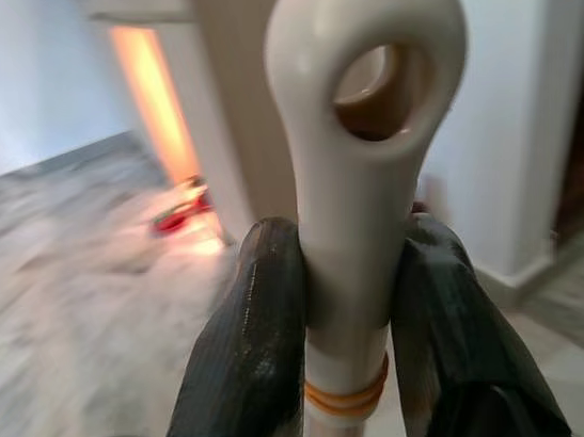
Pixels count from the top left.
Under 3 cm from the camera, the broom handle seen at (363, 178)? No
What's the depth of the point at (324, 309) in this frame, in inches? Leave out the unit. 3.4
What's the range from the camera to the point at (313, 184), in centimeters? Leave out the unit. 7.0
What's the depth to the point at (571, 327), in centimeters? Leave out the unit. 91.3
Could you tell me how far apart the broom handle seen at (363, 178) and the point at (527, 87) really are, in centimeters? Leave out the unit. 84.1
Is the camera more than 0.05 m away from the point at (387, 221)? Yes
